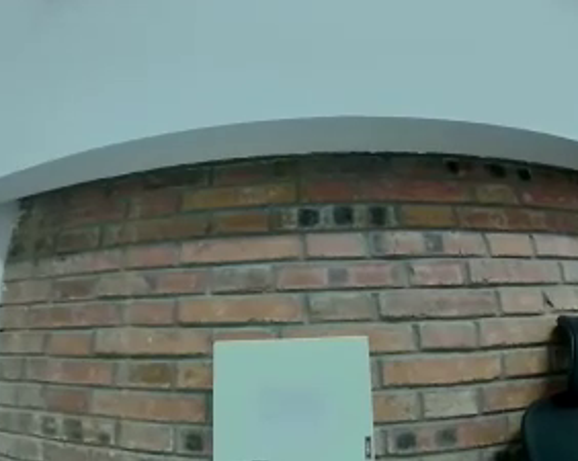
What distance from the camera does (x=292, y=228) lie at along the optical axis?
59.1 cm

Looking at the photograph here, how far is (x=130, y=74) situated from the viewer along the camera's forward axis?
0.582m

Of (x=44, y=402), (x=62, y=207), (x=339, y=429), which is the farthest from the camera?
(x=62, y=207)

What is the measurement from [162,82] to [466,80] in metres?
0.564

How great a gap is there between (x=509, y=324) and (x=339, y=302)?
0.331 meters

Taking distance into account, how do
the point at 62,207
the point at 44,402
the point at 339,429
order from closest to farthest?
the point at 339,429, the point at 44,402, the point at 62,207

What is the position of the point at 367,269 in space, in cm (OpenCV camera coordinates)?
(14.3, 6.7, 55.6)

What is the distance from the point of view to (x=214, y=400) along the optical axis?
0.400 meters

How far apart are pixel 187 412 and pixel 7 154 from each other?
65.9cm

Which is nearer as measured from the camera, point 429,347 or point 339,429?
point 339,429

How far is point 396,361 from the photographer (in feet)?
1.586

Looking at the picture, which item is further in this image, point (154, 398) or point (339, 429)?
point (154, 398)

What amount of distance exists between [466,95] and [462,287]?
351 mm

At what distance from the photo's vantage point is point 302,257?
22.33 inches

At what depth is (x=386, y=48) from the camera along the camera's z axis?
59.0 centimetres

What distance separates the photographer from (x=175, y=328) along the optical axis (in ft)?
1.678

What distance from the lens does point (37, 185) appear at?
0.568 metres

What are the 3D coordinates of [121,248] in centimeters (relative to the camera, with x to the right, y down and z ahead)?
(-34.0, 2.6, 58.4)

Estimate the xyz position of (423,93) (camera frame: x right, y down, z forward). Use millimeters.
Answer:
(235, -248, 538)

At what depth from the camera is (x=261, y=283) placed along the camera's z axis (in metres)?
0.546

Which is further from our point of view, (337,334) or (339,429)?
(337,334)

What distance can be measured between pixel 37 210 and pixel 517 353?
1092 millimetres

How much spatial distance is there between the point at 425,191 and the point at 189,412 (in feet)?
2.018
